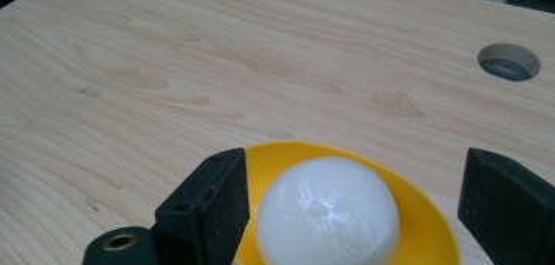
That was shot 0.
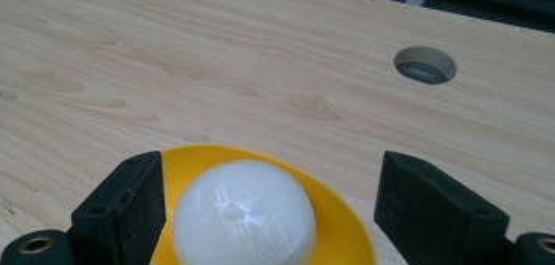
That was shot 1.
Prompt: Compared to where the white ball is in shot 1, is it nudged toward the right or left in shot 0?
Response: right

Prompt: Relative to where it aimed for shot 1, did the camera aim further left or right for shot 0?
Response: left

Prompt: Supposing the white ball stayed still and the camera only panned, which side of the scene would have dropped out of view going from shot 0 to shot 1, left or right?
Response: left

